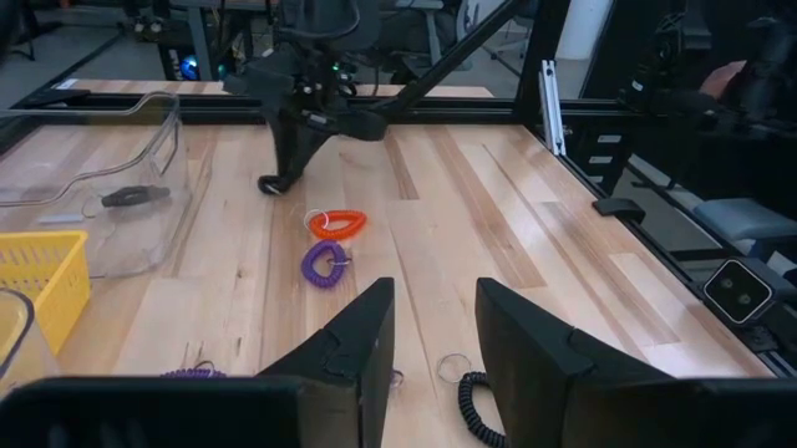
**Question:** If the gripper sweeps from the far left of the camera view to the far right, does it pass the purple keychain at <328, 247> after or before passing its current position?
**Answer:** before

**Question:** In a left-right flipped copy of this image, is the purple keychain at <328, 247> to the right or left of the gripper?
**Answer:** right

